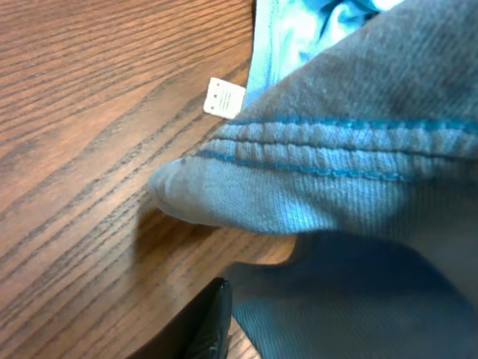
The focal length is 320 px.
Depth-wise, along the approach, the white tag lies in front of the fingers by 0.140 m.
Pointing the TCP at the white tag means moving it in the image up.
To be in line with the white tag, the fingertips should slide 0.036 m left.
